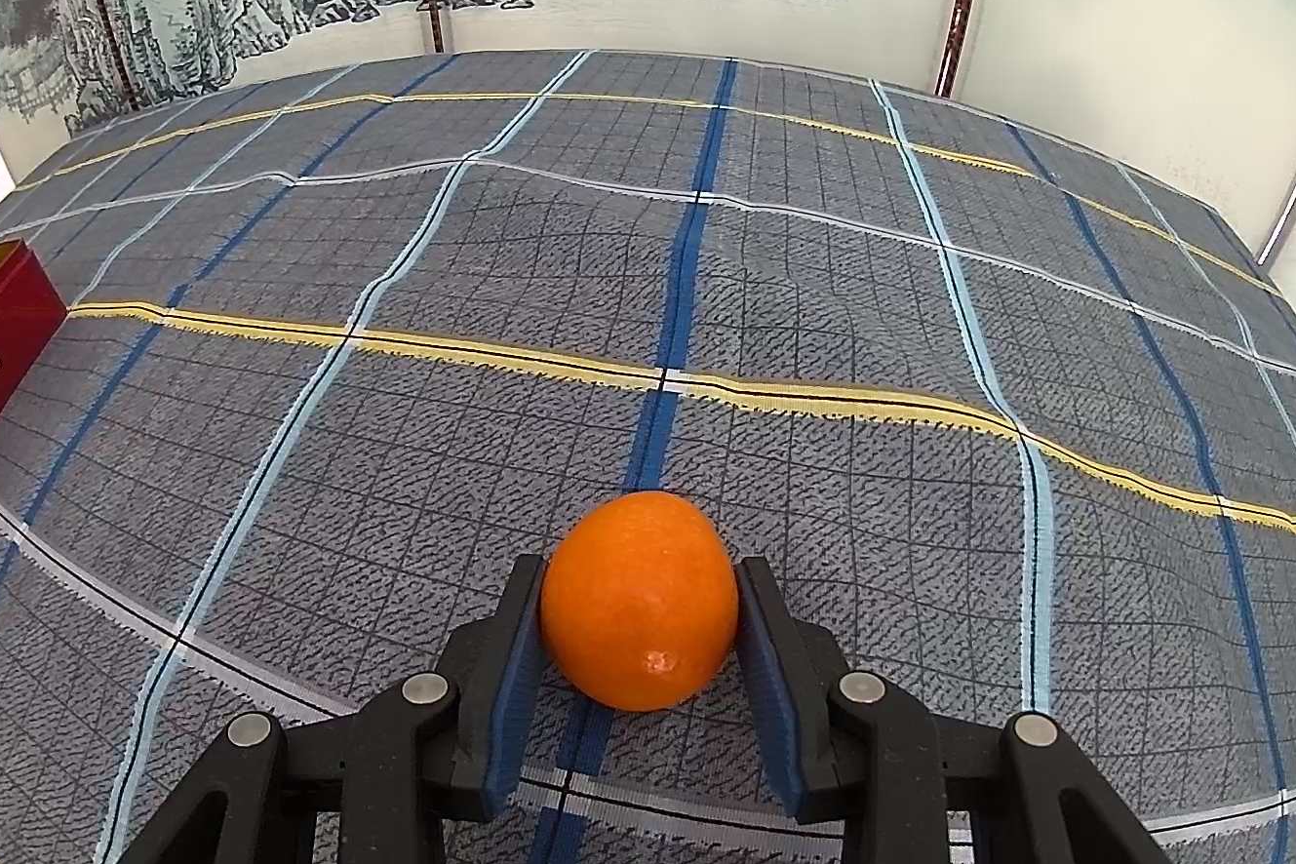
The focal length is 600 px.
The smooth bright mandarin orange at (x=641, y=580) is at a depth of 9.5 centimeters.
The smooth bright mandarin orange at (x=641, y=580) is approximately 3.6 centimeters in width.
